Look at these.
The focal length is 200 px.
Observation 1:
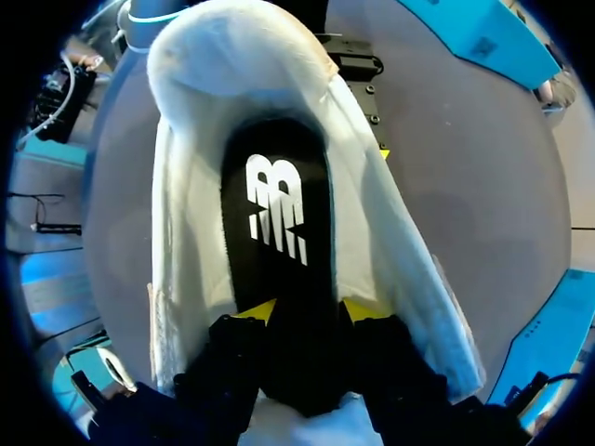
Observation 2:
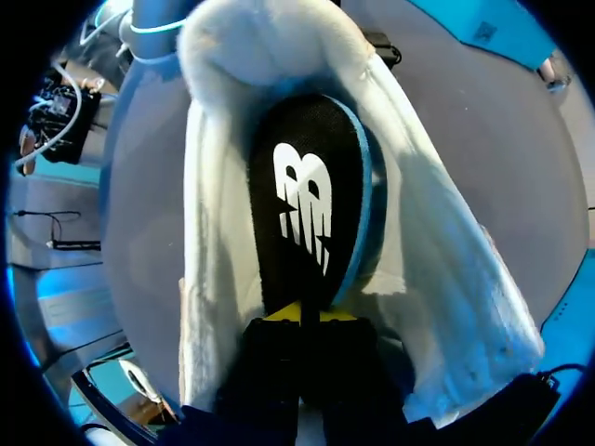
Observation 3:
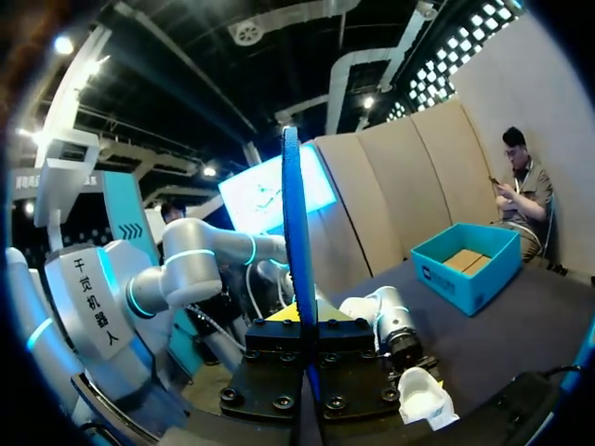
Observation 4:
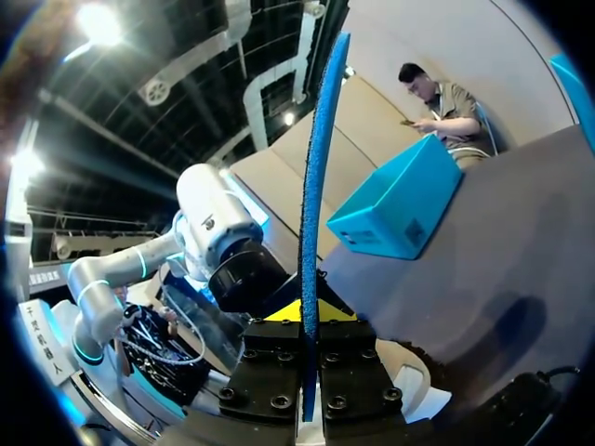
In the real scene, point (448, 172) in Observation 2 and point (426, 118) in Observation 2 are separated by 4.9 cm, point to point.
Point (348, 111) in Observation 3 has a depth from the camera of 498.2 cm.
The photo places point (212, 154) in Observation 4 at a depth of 469.6 cm.
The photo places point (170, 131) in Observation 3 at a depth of 290.5 cm.
